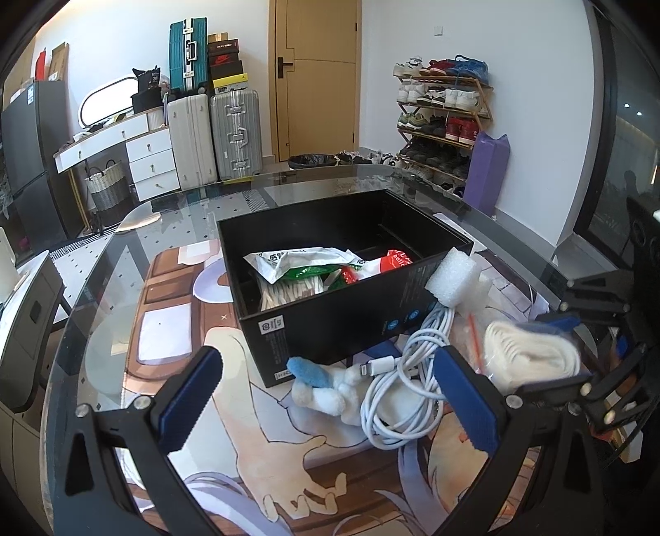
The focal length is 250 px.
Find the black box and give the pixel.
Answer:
(330, 330)

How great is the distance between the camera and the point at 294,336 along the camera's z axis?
0.449 feet

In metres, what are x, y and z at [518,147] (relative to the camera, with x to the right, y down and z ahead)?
(1.123, -0.748, 1.040)

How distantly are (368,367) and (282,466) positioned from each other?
81 millimetres

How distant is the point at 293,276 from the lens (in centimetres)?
19.4

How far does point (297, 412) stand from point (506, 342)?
14.3 centimetres

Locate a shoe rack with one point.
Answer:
(441, 120)

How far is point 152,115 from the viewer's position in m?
1.145

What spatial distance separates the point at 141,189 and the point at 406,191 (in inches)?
71.93

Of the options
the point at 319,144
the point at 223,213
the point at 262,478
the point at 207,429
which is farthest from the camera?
the point at 319,144

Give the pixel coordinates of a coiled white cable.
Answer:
(404,384)

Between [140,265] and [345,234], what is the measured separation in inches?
10.68

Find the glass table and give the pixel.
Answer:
[95, 313]

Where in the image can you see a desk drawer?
(25, 313)

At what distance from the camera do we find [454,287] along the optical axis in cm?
15.4

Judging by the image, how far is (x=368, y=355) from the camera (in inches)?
7.19

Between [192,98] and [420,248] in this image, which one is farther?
[192,98]

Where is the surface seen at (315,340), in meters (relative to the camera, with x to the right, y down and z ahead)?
(-0.008, 0.040, 0.148)

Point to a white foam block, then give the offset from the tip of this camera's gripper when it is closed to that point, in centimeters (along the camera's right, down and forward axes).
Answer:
(454, 276), offset (8.4, -3.3, 2.4)

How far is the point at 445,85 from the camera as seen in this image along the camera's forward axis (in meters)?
1.145

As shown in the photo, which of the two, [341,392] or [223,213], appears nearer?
[341,392]

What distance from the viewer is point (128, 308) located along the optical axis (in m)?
0.210

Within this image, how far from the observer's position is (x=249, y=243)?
0.217 meters
